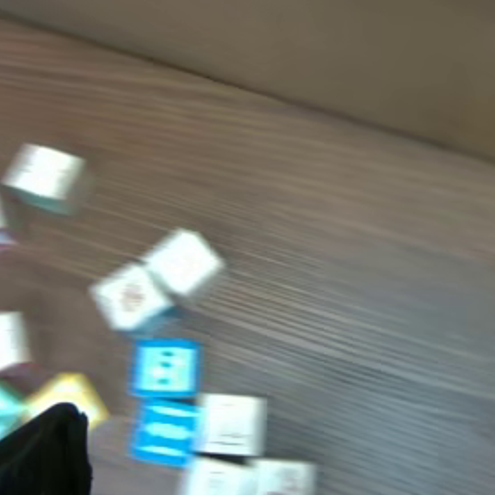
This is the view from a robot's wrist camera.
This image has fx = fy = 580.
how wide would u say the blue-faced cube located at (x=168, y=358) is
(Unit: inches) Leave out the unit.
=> 1.4
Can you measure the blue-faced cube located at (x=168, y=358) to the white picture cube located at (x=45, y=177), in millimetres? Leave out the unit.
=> 140
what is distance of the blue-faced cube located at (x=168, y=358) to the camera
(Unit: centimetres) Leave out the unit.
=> 31.2
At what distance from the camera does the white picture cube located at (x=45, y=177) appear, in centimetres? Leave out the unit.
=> 35.4
